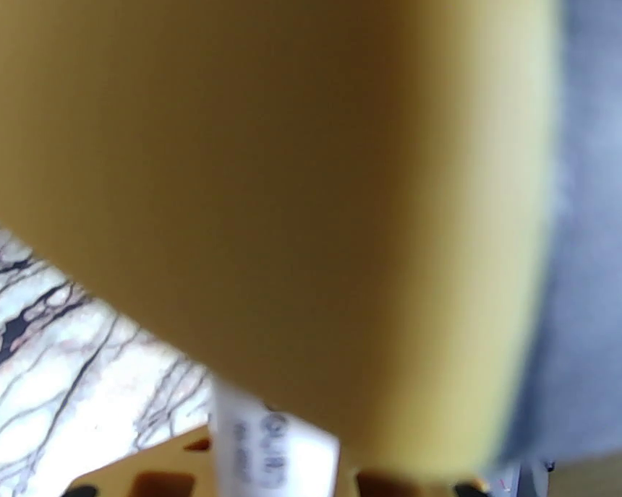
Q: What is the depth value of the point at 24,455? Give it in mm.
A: 180 mm
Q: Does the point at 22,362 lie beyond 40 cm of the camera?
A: No
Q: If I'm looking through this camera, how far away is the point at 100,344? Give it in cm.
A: 23.7 cm
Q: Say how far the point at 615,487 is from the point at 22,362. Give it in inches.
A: 132.2 in
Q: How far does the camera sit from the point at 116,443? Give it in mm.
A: 224 mm
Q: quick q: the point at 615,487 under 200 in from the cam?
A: Yes
